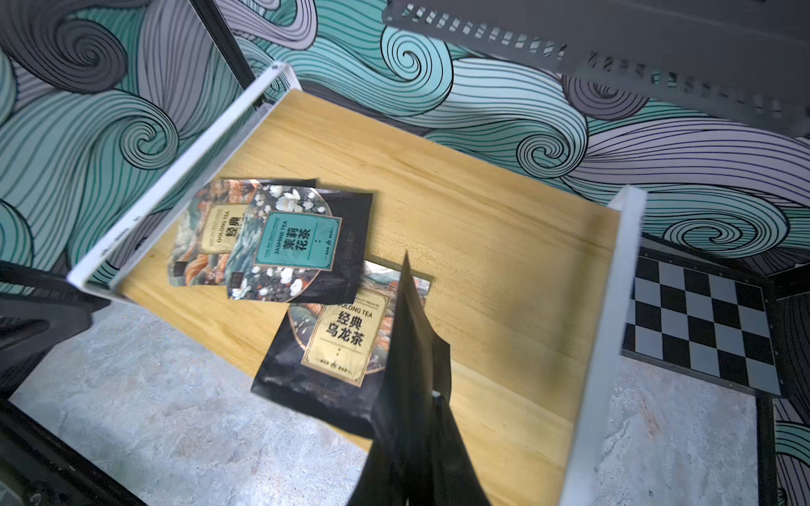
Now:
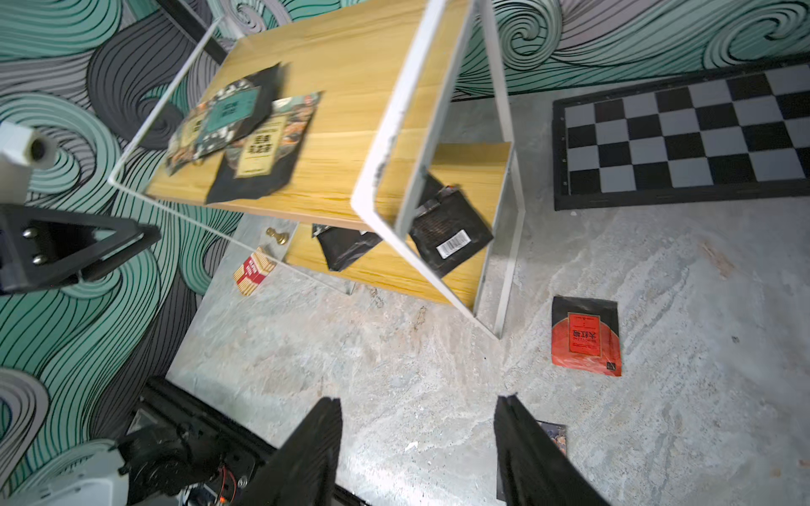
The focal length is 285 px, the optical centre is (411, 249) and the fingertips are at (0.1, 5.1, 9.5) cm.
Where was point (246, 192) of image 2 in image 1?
[323, 402]
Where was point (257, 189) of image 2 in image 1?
[343, 407]
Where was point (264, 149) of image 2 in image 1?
[351, 339]
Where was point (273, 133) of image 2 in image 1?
[366, 319]
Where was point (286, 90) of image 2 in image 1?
[375, 240]
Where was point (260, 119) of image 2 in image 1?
[347, 285]
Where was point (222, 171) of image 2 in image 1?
[283, 340]
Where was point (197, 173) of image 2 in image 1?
[228, 311]
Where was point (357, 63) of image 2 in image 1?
[476, 259]
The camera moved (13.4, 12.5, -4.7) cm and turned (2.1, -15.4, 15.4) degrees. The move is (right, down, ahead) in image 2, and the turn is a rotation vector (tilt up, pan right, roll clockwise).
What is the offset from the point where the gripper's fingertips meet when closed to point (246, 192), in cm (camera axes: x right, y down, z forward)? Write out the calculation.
In image 1: (323, 402)
Lens distortion: small
Corrected for the turn = (323, 402) rotated by (-2.1, 15.4, -15.4) degrees = (445, 419)
Disparity in y = 419 - 192 = 227 px
Pixels from centre = 419 - 249 = 170 px
Depth = (focal length * move down - pixels from centre * move ahead) / disparity = (285 * 12.5 - 170 * (-4.7)) / 227 = (3562.5 - (-799)) / 227 = 4361.5 / 227 = 19.2 cm
Right of the camera ~ -11.2 cm
Down from the camera ~ -3.6 cm
From the fingertips = (right, down, depth) - fingertips = (-11.2, -3.6, 19.2) - (0.1, 5.1, 9.5) = (-11.3, -8.7, 9.7) cm
Between the fingers? no
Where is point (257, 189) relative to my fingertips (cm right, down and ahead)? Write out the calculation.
In image 1: (343, 407)
Lens distortion: small
Corrected for the turn = (343, 407) rotated by (-2.1, 15.4, -15.4) degrees = (465, 422)
Disparity in y = 422 - 189 = 233 px
Pixels from centre = 422 - 249 = 173 px
Depth = (focal length * move down - pixels from centre * move ahead) / disparity = (285 * 12.5 - 173 * (-4.7)) / 233 = (3562.5 - (-813.1)) / 233 = 4375.6 / 233 = 18.8 cm
Right of the camera ~ -10.3 cm
Down from the camera ~ -3.7 cm
From the fingertips = (right, down, depth) - fingertips = (-10.3, -3.7, 18.8) - (0.1, 5.1, 9.5) = (-10.4, -8.8, 9.3) cm
Between the fingers? no
